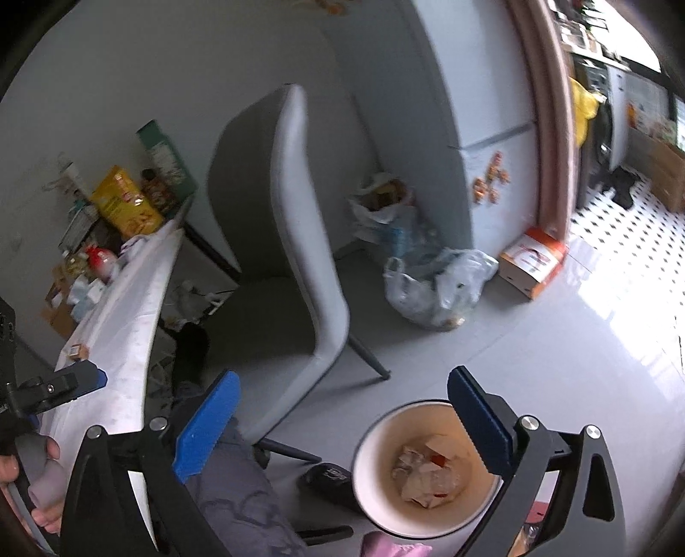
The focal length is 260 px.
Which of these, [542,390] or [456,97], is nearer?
[456,97]

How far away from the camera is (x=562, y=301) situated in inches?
29.34

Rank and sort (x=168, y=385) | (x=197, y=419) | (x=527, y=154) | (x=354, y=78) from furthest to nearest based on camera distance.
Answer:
(x=168, y=385) → (x=354, y=78) → (x=527, y=154) → (x=197, y=419)

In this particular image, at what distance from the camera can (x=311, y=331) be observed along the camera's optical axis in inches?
21.82

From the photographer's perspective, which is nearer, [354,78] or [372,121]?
[354,78]

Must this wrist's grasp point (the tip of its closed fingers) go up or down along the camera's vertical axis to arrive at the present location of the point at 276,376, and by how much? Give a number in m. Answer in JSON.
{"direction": "down", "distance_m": 0.135}

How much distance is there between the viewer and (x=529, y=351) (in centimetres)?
70.8

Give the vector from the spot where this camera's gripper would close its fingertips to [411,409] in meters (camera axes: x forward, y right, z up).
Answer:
(0.264, 0.111, -0.154)

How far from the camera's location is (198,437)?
69 millimetres

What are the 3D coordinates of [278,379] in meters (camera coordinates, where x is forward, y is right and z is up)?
(0.507, -0.131, -0.175)

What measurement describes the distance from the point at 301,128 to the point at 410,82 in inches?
18.58

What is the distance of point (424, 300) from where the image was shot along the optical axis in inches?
33.56

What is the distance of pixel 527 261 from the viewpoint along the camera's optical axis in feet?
2.641

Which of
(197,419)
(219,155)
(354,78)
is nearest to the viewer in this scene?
(197,419)

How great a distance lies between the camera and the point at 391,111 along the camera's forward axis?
722 millimetres

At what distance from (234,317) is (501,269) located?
0.976 m

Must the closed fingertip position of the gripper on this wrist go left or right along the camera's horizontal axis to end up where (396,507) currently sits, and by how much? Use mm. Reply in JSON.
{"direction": "right", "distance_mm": 105}

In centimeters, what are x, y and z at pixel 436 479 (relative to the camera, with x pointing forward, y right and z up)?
(45.3, 20.8, -41.4)

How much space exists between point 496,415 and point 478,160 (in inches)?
29.88

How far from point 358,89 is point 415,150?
0.354m

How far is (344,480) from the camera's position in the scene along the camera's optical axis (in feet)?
2.060

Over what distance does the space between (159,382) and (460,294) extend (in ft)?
5.184

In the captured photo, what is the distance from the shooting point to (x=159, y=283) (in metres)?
0.376

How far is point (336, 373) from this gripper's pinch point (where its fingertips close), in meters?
0.866

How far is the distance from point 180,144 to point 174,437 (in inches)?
42.42

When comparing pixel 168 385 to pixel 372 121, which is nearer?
pixel 372 121

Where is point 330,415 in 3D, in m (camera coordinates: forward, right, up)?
(0.850, -0.042, -0.427)
